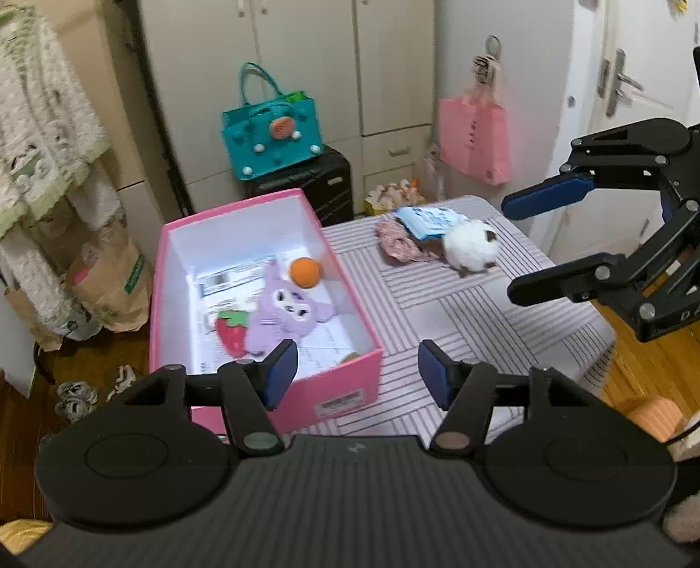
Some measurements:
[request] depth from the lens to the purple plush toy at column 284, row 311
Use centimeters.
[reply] 37.8 centimeters.
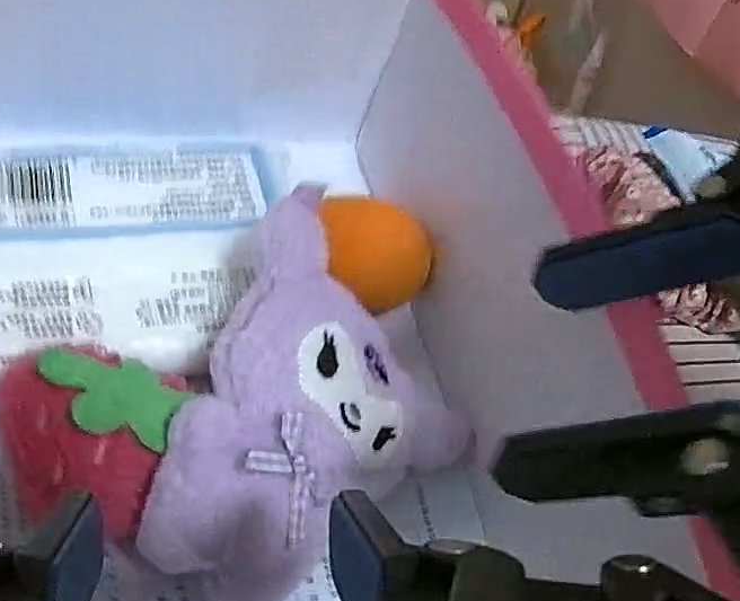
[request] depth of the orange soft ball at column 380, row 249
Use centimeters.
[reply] 30.5 centimeters.
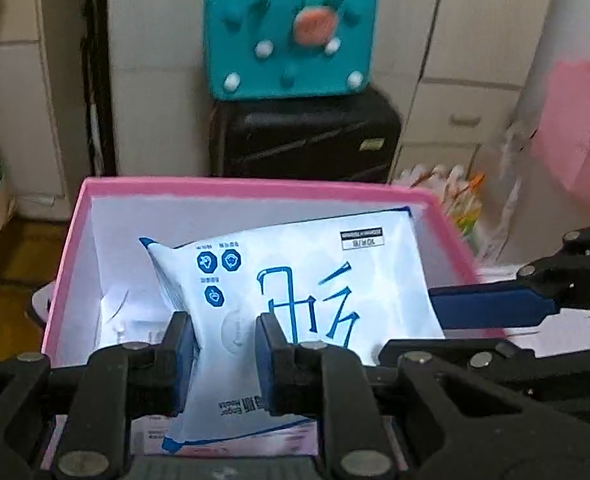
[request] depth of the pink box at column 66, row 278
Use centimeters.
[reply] 19.8 centimeters.
